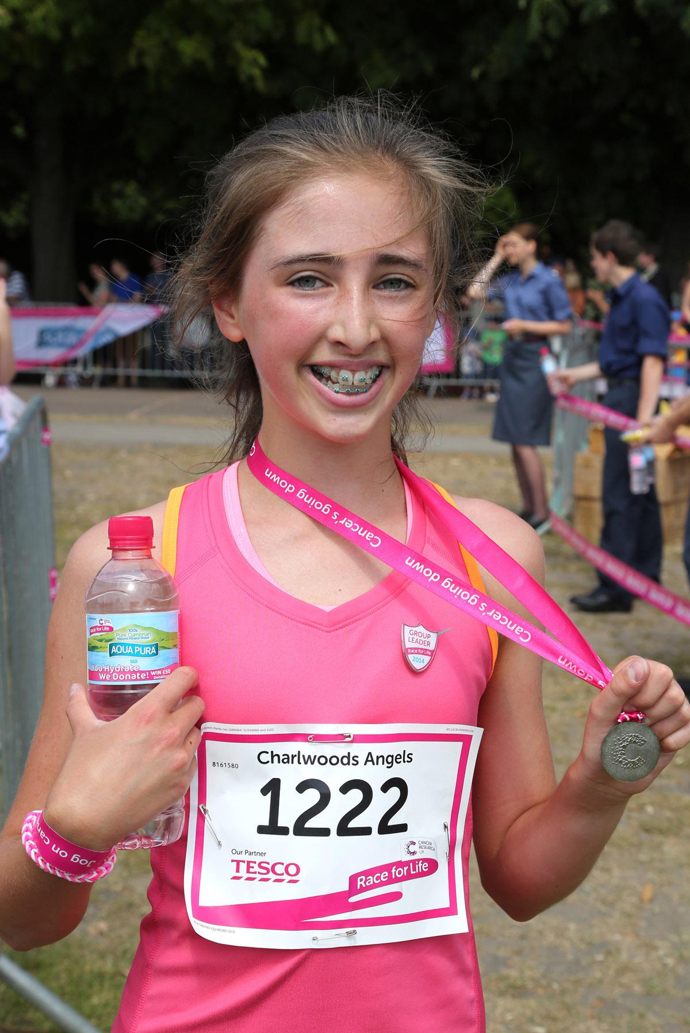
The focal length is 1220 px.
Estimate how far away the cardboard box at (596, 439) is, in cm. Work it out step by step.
Endpoints: (597, 424), (595, 454)
Physical size ≈ 22.7 cm
Size in the image = √((597 − 595)² + (454 − 424)²) = 30 px
Depth = focal length × physical size / size in the image = 1220 × 22.7 / 30 = 923.1 cm
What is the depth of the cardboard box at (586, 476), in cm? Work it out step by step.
Endpoints: (589, 452), (586, 498)
Physical size ≈ 34.6 cm
Size in the image = √((589 − 586)² + (498 − 452)²) = 46 px
Depth = focal length × physical size / size in the image = 1220 × 34.6 / 46 = 917.7 cm
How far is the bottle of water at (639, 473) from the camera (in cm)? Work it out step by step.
Endpoints: (641, 445), (641, 494)
Physical size ≈ 28.4 cm
Size in the image = 494 − 445 = 49 px
Depth = focal length × physical size / size in the image = 1220 × 28.4 / 49 = 707.1 cm
